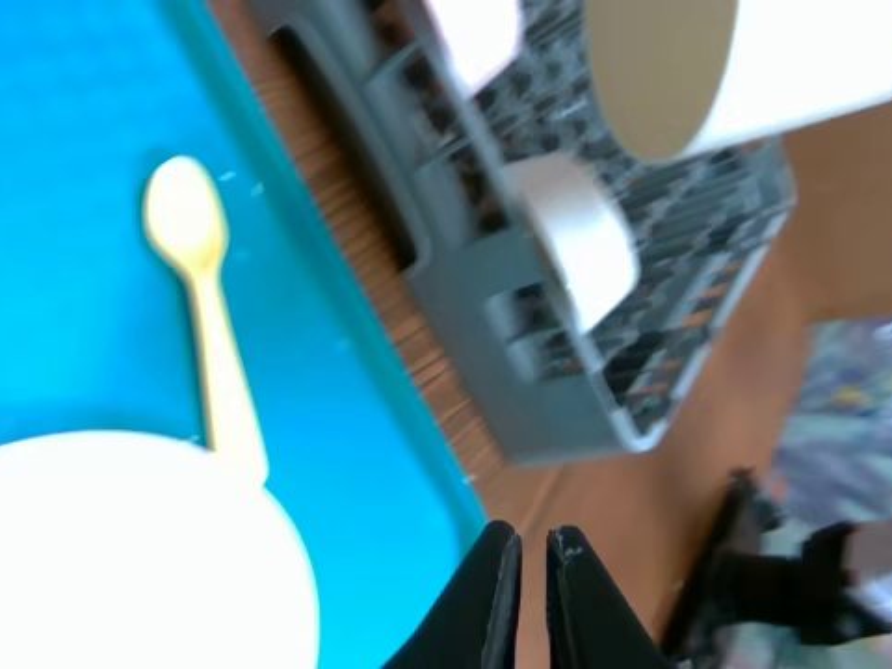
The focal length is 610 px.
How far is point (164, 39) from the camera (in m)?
0.297
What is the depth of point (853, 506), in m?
1.108
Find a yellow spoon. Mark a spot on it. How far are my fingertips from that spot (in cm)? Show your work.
Where the fingertips would meet: at (528, 549), depth ~ 9.5 cm
Yellow spoon: at (184, 210), depth ~ 28.0 cm
Ahead = object depth - fingertip depth = 28.0 - 9.5 = 18.5 cm
Right of the fingertips ~ -16.2 cm
Down from the fingertips ~ -9.2 cm
Total distance = sqrt(ahead**2 + right**2 + down**2) = sqrt(18.5**2 + (-16.2)**2 + (-9.2)**2) = 26.3 cm
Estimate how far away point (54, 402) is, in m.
0.240
